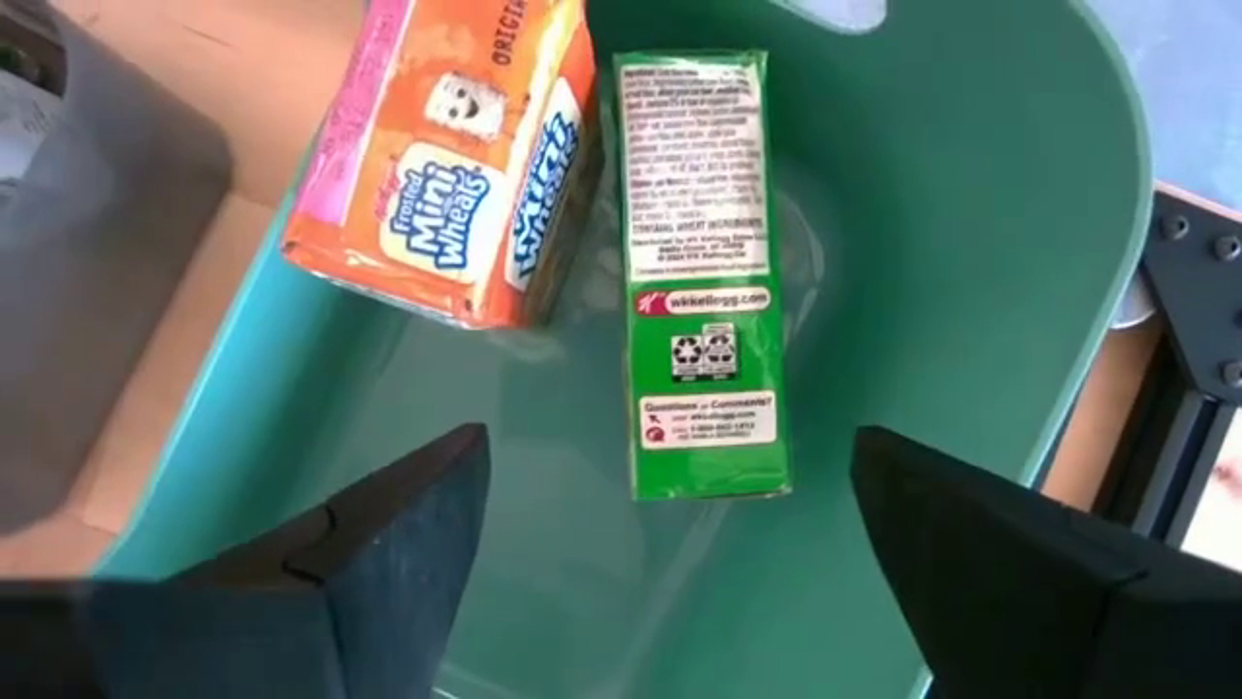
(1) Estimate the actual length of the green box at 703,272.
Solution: I'd say 0.117 metres.
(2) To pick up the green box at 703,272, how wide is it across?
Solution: I'd put it at 0.039 metres.
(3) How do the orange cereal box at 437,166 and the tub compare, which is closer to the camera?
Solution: That's the orange cereal box.
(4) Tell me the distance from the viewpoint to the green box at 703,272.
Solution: The green box at 703,272 sits about 0.164 metres away.
